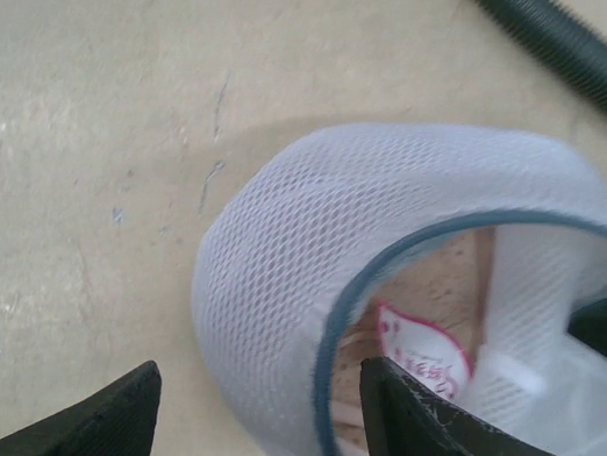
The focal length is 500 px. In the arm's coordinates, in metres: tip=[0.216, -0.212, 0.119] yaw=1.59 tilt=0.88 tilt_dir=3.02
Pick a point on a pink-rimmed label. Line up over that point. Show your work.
Pink-rimmed label: at (419, 346)
Where the gripper would land: (262, 362)
Gap right in the image ≈ 0.076 m
Gap up in the image ≈ 0.001 m
Image right, in the arm's axes = (cos(yaw), sin(yaw)) = (cos(1.59), sin(1.59)) = (-0.019, 1.000)
Image up, in the arm's axes = (-sin(yaw), cos(yaw)) = (-1.000, -0.019)
Move = gap right * image right + gap up * image up = 0.076 * (-0.019, 1.000) + 0.001 * (-1.000, -0.019) = (-0.002, 0.076) m
New position = tip + move = (0.216, -0.212) + (-0.002, 0.076) = (0.214, -0.136) m
Distance to move = sqrt((-0.002)^2 + 0.076^2) = 0.076 m
Lined up before moving (within 0.02 m)? 0.076 >= 0.02, so no
